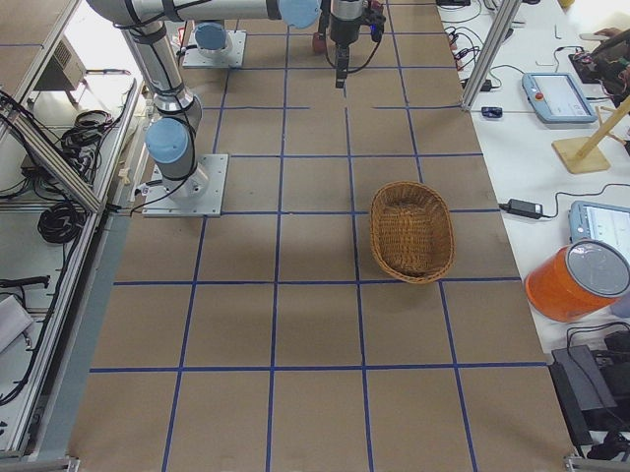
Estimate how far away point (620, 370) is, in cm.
90.2
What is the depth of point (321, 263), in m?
1.093
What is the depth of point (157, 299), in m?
1.042
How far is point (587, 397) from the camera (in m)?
0.903
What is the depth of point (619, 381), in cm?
90.0
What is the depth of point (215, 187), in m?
1.220
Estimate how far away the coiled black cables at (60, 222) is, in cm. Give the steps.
Edge pixels: (50, 241), (69, 203)
Real span ~ 21.4 cm
Span in the image = sqrt((69 - 50)**2 + (241 - 203)**2) = 42 px
Focal length ~ 360 px
Depth = focal length * real span / span in the image = 360 * 21.4 / 42 = 183.4 cm
